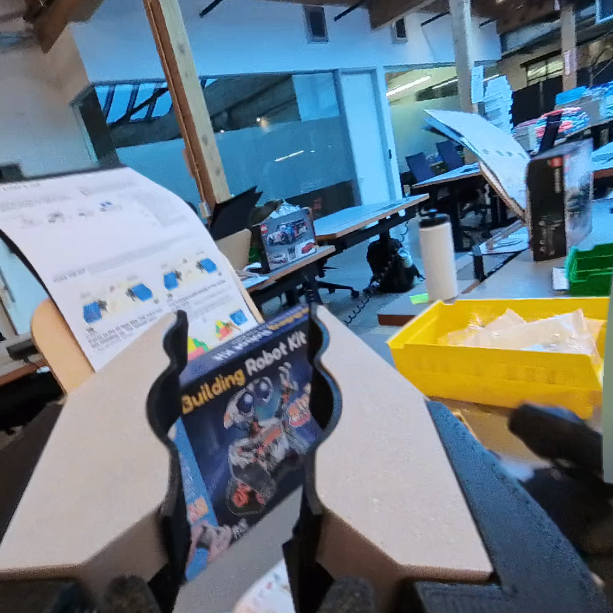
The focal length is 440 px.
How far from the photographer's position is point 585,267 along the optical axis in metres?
0.972

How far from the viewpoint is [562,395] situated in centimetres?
62.4

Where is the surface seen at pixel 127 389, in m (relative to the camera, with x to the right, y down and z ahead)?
(-0.040, 0.019, 0.091)

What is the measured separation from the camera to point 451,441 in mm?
85

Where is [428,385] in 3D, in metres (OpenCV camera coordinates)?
(0.197, 0.141, 0.750)

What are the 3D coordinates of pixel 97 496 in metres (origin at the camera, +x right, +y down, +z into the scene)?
(-0.035, 0.032, 0.066)

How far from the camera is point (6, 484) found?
6.6 cm

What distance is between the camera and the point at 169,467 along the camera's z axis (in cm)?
7.3

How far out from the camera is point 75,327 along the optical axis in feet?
1.634

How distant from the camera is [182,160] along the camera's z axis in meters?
4.705

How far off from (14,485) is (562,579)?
0.283 feet

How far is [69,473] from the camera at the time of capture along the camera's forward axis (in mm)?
70

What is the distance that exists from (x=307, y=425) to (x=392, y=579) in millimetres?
543

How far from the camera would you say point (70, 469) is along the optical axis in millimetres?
70
